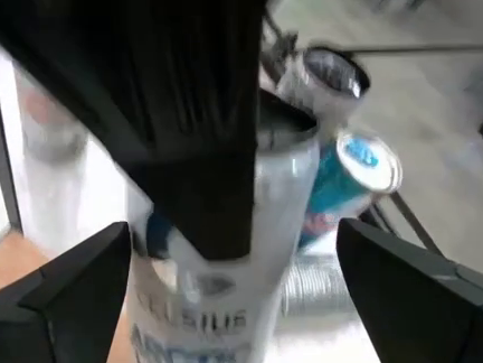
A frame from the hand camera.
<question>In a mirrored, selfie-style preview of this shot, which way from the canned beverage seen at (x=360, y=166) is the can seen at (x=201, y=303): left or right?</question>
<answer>right</answer>
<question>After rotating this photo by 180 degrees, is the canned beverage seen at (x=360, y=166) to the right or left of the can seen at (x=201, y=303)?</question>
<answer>left</answer>
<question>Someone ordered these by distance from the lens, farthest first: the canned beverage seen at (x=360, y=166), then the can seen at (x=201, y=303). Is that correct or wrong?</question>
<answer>correct</answer>
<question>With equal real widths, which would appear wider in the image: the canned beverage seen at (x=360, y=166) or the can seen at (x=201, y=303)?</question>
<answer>the can</answer>
